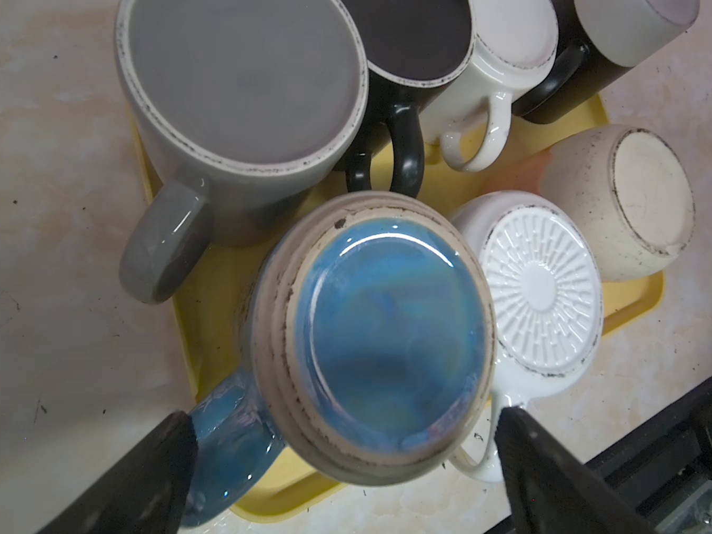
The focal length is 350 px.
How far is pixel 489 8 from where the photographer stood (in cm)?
18.6

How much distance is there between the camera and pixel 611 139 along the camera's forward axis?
0.19 m

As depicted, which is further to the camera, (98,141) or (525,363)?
(98,141)

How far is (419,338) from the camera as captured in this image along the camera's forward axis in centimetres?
11.3

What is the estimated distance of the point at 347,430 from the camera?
0.10 m

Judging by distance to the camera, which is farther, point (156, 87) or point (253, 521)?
point (253, 521)

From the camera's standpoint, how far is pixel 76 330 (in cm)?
17.5

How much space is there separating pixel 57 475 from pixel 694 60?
674mm

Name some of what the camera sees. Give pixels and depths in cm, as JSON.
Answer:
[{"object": "blue mug", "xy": [379, 336], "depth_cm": 10.8}, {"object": "white mug", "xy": [541, 288], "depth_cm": 16.9}]

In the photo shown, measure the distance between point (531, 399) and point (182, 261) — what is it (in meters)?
0.16

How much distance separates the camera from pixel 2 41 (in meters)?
0.17

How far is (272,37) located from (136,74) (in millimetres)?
43

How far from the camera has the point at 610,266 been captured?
203 millimetres

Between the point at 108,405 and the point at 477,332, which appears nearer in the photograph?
the point at 477,332

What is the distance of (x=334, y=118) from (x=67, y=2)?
0.652 feet

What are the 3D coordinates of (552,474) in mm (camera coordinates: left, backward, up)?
(-40, -78, -39)

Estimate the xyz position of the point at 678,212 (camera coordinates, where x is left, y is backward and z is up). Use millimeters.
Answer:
(-182, -204, 30)

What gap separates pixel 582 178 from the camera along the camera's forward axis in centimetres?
19.3
